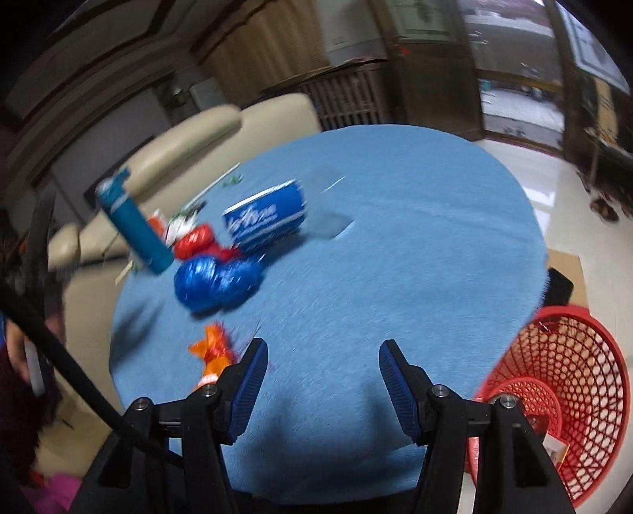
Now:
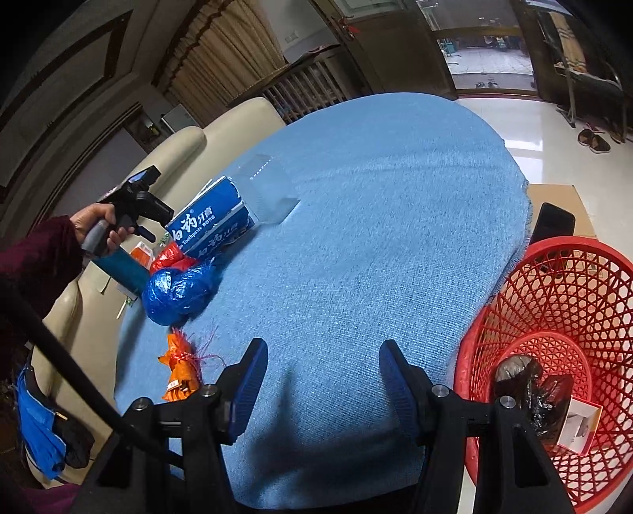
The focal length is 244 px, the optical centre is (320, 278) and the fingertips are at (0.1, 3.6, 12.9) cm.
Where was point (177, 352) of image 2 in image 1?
[218, 346]
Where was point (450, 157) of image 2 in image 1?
[494, 220]
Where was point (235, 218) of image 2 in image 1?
[293, 222]
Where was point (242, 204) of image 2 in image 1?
[305, 211]
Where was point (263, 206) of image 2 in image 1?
[318, 216]
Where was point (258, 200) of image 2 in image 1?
[320, 212]
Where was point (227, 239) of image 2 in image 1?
[274, 239]
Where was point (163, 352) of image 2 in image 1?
[192, 341]
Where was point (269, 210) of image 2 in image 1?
[321, 221]
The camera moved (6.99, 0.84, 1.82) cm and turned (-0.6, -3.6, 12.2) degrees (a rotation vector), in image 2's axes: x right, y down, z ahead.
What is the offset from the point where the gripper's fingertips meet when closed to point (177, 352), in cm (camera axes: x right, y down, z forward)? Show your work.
Match in image 1: (218, 346)
Lens distortion: too large to triangulate
Estimated depth ≈ 19.8 cm
Right of the camera ≈ -13.8 cm
Down from the camera ≈ 7.1 cm
From the fingertips = (right, down, depth) - fingertips = (-13.8, 7.1, 19.8) - (0.1, 3.6, 12.9) = (-13.9, 3.5, 6.9) cm
Would the fingertips close on that exact spot? no
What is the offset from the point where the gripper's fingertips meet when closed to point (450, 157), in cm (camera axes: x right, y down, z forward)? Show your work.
Match in image 1: (494, 220)
Lens distortion: too large to triangulate
Estimated depth ≈ 20.2 cm
Right of the camera ≈ 13.4 cm
Down from the camera ≈ -12.5 cm
From the fingertips = (right, down, depth) - fingertips = (13.4, -12.5, 20.2) - (0.1, 3.6, 12.9) = (13.3, -16.1, 7.3) cm
Would the fingertips close on that exact spot? no
